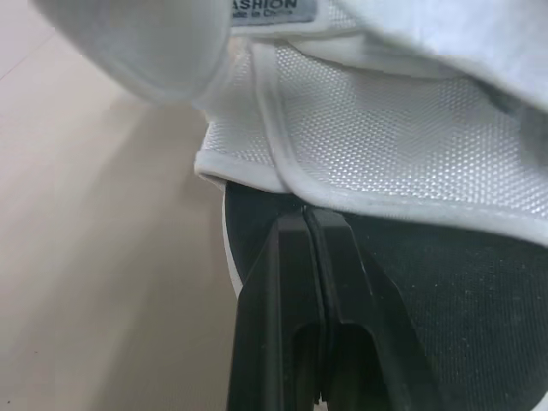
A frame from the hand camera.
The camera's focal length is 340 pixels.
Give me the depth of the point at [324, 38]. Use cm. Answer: 11 centimetres.
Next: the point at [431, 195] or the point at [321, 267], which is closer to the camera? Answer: The point at [321, 267].
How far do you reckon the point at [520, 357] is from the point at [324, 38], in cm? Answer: 10 centimetres.
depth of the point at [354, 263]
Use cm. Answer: 6 centimetres.
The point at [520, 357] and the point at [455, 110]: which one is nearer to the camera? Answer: The point at [520, 357].
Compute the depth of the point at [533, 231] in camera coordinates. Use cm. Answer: 8 centimetres.
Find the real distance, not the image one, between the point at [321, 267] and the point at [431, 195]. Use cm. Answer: 5 centimetres.
